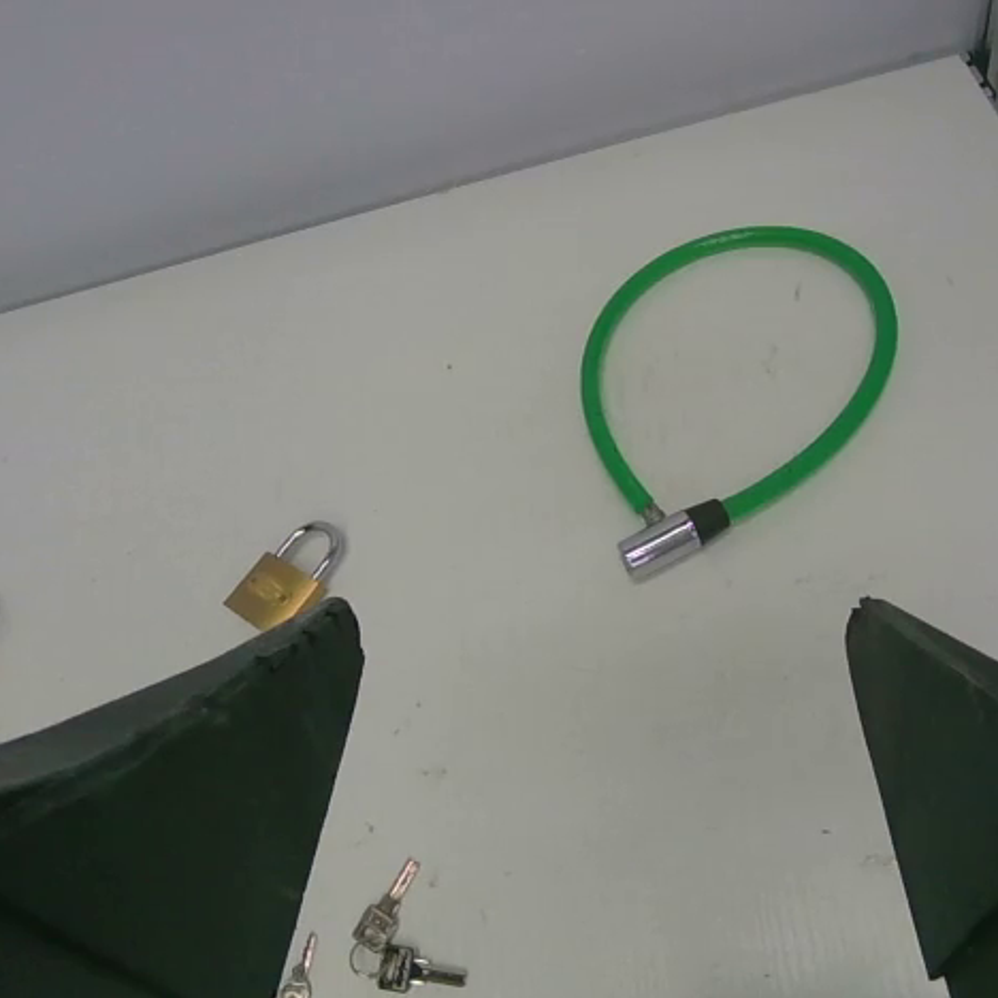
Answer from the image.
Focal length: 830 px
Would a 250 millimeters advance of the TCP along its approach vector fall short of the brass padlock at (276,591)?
No.
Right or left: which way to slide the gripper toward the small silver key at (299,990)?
Hmm, left.
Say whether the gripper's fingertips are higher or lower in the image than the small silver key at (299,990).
The gripper's fingertips are higher in the image.
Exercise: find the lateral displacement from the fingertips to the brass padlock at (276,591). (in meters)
About 0.188 meters to the left, I think.
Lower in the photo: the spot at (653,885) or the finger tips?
The spot at (653,885) is lower in the photo.
